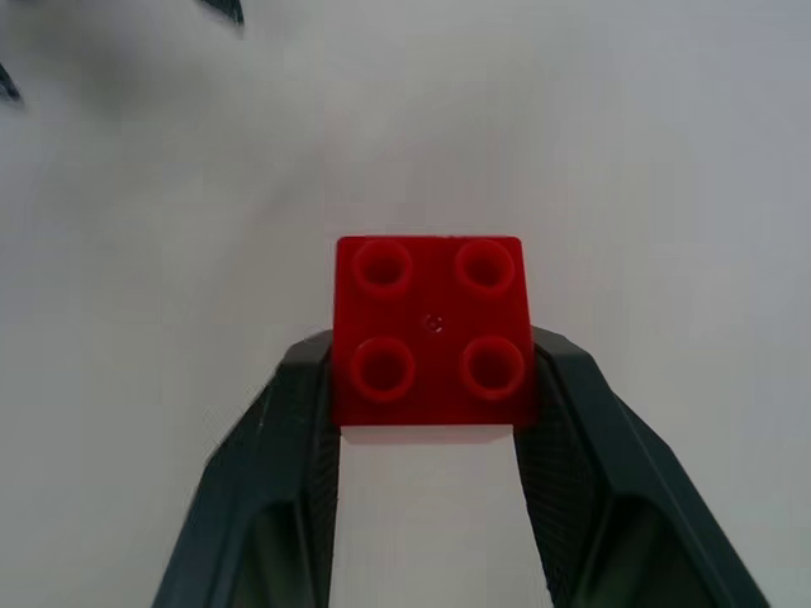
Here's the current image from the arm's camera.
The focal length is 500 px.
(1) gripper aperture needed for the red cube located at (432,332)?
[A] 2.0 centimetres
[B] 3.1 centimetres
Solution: [B]
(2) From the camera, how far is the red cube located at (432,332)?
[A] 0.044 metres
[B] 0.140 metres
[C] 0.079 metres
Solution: [C]
